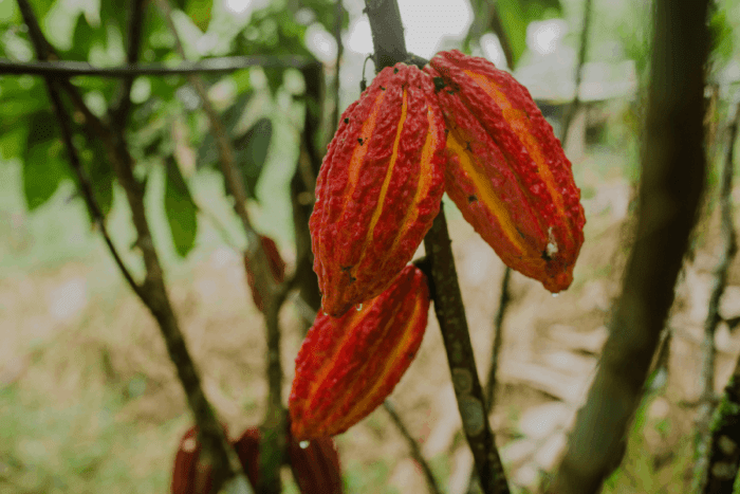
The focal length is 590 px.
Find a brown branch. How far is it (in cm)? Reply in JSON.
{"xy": [74, 157], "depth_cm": 69.0}
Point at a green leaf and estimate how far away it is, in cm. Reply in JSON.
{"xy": [180, 209], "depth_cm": 104.7}
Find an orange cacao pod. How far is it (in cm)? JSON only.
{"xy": [376, 188], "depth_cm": 39.8}
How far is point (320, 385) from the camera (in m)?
0.468
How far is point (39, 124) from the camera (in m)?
0.999
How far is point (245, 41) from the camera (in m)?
1.127
